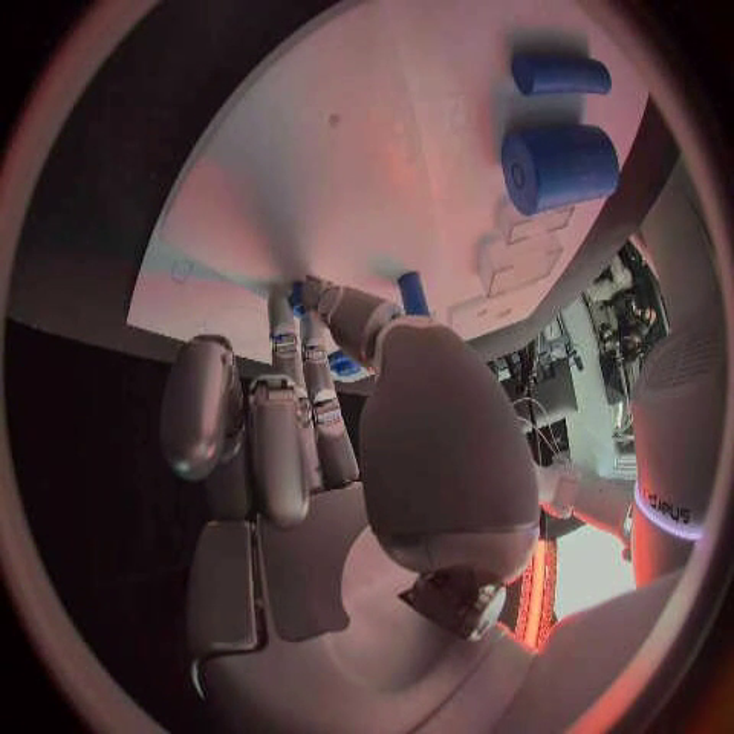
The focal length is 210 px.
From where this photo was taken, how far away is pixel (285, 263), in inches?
About 4.6 in
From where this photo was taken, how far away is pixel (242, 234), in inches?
About 3.5 in
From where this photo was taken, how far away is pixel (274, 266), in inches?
About 4.5 in
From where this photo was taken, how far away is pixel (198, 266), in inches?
About 3.7 in
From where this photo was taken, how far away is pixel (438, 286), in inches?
About 6.7 in
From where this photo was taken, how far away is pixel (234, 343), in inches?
About 7.2 in
